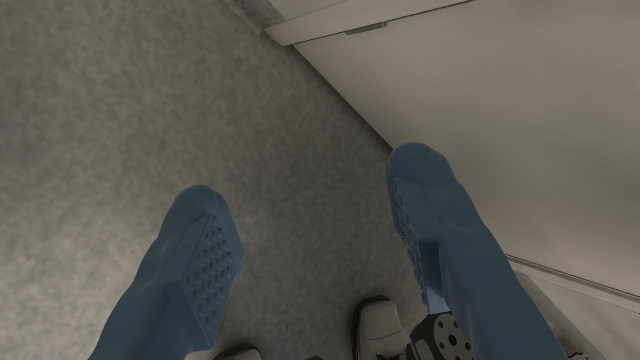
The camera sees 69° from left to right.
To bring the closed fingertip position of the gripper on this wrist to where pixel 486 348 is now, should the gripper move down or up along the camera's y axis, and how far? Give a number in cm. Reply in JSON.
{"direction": "down", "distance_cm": 1.8}

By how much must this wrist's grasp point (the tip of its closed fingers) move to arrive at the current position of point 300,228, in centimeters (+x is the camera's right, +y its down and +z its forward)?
(-3.8, 9.1, 82.6)

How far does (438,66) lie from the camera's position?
662 millimetres

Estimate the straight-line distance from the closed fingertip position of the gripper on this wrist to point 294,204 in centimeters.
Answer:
81.4

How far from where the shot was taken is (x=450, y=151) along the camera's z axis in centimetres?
88.2

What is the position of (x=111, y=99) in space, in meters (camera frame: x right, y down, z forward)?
(-0.336, -0.130, 0.748)

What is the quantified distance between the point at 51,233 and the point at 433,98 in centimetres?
64.3

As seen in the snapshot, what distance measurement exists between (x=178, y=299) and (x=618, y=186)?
71.6cm

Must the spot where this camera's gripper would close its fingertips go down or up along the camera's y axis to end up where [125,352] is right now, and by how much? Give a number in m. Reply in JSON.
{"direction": "down", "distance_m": 0.024}

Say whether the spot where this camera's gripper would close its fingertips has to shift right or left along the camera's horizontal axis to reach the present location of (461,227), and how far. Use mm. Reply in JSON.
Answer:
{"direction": "right", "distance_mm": 33}

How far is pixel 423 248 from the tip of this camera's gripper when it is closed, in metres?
0.05

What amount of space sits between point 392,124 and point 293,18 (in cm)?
29.8

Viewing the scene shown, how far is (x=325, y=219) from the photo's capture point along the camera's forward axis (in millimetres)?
990

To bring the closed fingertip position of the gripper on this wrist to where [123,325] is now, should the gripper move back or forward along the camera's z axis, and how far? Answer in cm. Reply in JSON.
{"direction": "back", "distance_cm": 4.1}

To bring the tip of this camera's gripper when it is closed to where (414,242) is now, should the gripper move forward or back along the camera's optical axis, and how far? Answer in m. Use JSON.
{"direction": "back", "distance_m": 0.038}

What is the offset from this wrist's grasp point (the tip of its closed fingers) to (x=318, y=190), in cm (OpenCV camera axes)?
(-0.1, 1.3, 83.6)

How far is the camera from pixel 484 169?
0.86m

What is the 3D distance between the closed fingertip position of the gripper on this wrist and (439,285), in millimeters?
47

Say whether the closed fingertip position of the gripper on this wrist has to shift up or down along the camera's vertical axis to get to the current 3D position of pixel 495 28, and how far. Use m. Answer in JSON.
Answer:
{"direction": "up", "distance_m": 0.182}

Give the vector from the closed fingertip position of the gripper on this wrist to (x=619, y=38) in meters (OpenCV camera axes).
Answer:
(0.289, -0.144, 0.309)
